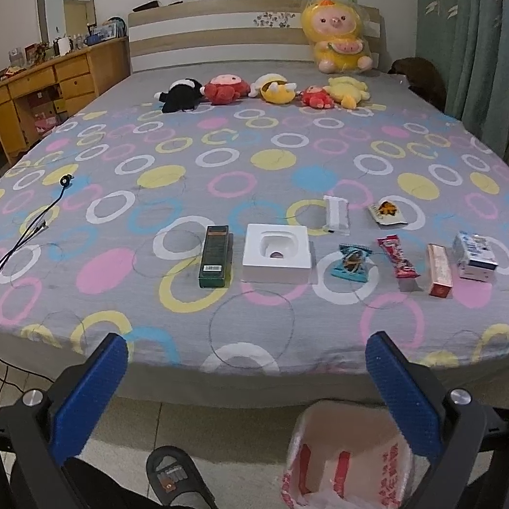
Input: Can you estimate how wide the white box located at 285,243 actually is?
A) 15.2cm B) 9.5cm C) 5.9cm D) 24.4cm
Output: B
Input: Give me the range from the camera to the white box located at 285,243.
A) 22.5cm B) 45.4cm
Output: B
